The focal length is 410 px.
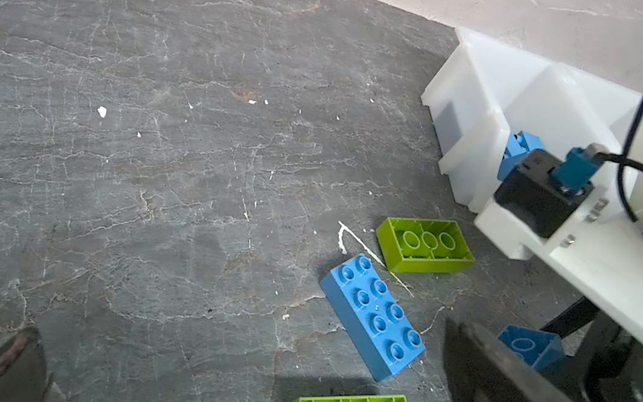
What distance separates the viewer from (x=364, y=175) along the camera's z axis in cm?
37.3

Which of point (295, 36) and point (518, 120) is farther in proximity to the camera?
point (518, 120)

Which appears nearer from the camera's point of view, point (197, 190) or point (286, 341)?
point (286, 341)

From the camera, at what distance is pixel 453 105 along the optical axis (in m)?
0.426

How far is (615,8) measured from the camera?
66.4 cm

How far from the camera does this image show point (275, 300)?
0.278 meters

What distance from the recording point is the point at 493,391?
81 mm

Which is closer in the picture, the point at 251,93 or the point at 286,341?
the point at 286,341

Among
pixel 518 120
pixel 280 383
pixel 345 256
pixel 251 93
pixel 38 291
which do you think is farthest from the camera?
pixel 518 120

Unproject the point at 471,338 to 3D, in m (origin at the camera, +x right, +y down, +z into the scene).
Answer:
(0.027, 0.023, 0.091)

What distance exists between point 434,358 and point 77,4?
0.401 meters

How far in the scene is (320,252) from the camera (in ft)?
1.024

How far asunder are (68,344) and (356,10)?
48.4cm

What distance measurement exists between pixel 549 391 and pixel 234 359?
0.655 ft

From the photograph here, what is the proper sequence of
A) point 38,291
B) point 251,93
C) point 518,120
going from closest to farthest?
point 38,291
point 251,93
point 518,120

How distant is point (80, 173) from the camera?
0.258 m

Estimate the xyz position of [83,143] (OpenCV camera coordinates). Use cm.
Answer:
(-17.1, -3.7, 26.8)

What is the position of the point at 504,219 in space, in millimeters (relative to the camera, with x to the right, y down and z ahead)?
(94, 6, 242)

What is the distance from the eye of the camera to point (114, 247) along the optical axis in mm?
245

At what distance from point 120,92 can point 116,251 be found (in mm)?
130

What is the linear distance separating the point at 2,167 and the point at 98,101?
0.274ft

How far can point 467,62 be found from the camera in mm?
404

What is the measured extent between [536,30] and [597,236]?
546 millimetres
